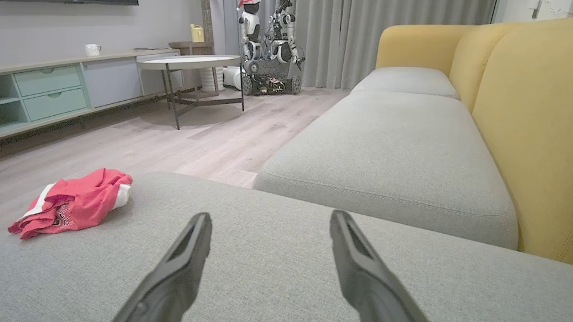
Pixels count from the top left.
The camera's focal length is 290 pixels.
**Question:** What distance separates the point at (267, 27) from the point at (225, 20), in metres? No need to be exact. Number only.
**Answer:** 0.7

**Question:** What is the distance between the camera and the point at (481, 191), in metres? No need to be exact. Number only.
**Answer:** 0.6

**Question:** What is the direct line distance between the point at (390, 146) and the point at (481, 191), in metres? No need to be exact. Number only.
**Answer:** 0.2

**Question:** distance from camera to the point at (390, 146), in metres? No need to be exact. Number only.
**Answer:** 0.8

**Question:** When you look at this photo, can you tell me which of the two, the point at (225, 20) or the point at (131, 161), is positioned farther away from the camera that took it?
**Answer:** point at (225, 20)

